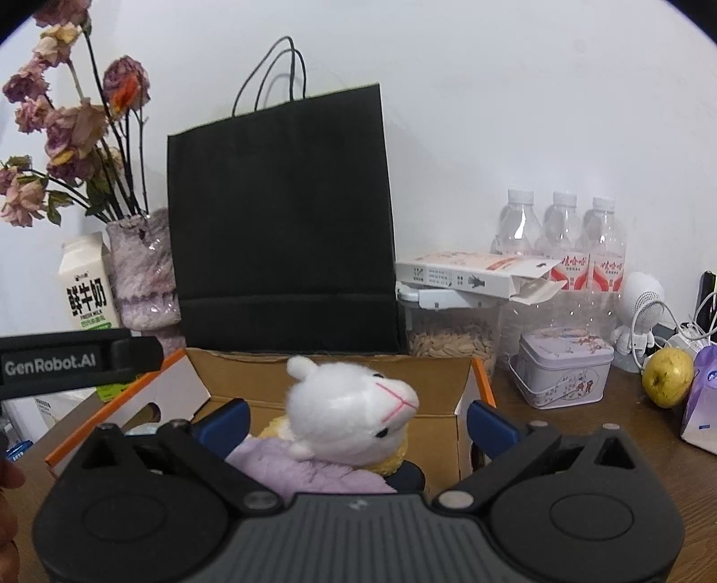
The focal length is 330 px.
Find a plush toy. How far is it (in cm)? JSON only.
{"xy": [347, 414], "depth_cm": 14.4}
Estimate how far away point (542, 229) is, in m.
0.366
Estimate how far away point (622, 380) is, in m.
0.334
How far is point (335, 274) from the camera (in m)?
0.320
